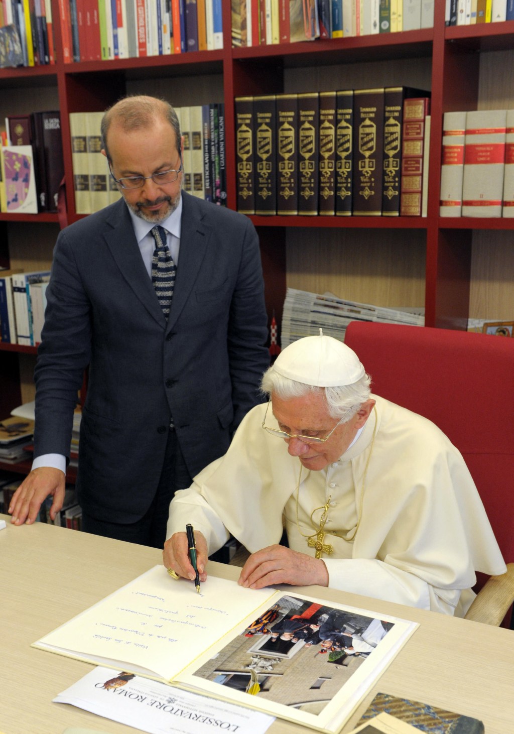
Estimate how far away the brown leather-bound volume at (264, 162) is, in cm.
252.1
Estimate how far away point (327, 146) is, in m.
2.43
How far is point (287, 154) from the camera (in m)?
2.49
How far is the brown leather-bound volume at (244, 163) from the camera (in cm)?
256.1
